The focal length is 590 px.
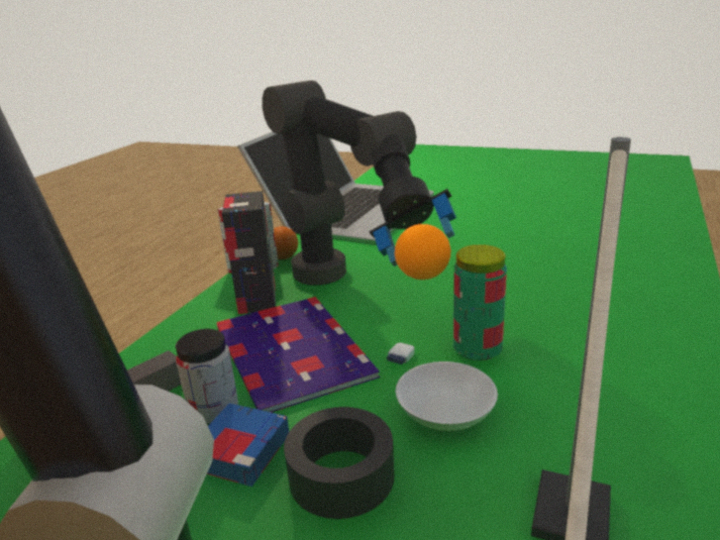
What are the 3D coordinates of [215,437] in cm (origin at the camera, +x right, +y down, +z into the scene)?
(-16.2, 18.8, 66.5)

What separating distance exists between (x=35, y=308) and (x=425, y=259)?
531mm

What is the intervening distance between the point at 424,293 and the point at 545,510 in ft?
1.58

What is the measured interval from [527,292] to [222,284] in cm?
53.8

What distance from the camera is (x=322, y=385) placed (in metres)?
0.77

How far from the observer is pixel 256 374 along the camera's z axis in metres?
0.80

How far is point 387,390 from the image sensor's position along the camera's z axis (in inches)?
30.31

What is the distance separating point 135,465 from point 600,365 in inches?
11.94

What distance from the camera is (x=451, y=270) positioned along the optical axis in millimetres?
1078

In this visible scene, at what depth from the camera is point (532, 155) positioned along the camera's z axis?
5.725ft

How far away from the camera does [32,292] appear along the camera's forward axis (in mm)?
320

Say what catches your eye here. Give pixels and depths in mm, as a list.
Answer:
- bowl (446, 395): 748 mm
- ball (285, 242): 1127 mm
- box (245, 442): 655 mm

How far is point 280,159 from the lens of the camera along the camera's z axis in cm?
134.6

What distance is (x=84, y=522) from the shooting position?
1.133 ft

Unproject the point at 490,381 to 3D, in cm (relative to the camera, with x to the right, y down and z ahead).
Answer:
(15.9, 13.6, 72.0)

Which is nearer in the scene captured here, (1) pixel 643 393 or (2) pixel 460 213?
(1) pixel 643 393

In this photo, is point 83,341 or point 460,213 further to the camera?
point 460,213

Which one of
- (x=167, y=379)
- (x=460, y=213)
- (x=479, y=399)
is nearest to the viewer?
(x=479, y=399)
